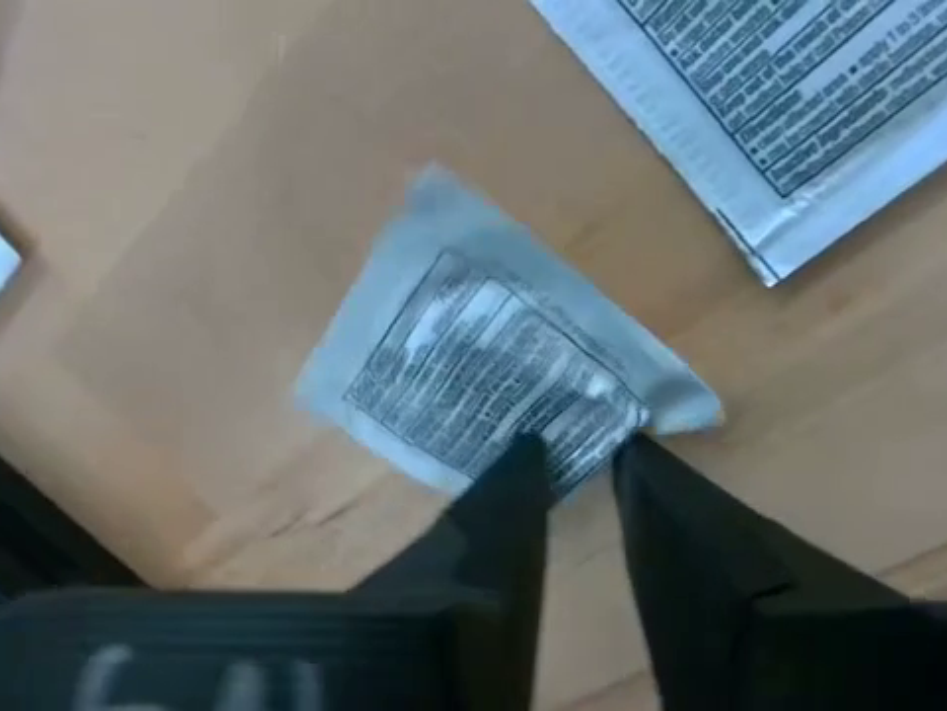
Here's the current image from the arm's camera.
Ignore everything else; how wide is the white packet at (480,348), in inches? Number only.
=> 1.7
